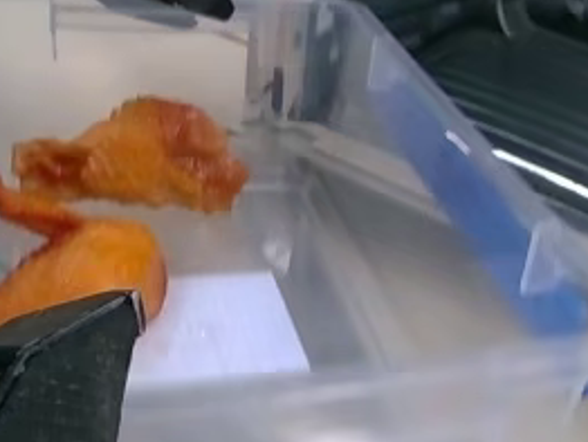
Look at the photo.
Does the spot at pixel (506, 72) or the spot at pixel (290, 232) sit farther from the camera? Use a full sentence. -> Of the spot at pixel (506, 72) and the spot at pixel (290, 232), the one farther from the camera is the spot at pixel (506, 72).
How much distance lies between the spot at pixel (506, 72) and the spot at pixel (185, 333), point to point? Use a full sentence. -> The direct distance between the spot at pixel (506, 72) and the spot at pixel (185, 333) works out to 24.0 centimetres.
The spot at pixel (185, 333) is how far from the camera? Use a full sentence. -> The z-distance from the camera to the spot at pixel (185, 333) is 29.2 centimetres.
Which one's further back, the spot at pixel (79, 315) or the spot at pixel (173, 265)? Use a full sentence. -> Between the spot at pixel (79, 315) and the spot at pixel (173, 265), the object deeper in the scene is the spot at pixel (173, 265).
How far is the spot at pixel (295, 133) located from the spot at pixel (290, 232)? Use a full sentence. -> The spot at pixel (295, 133) and the spot at pixel (290, 232) are 4.9 centimetres apart.
